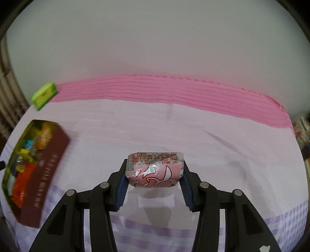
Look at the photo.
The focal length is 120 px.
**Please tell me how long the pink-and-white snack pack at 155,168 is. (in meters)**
About 0.049 meters, I think.

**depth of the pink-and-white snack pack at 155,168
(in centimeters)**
Roughly 9.3 centimeters.

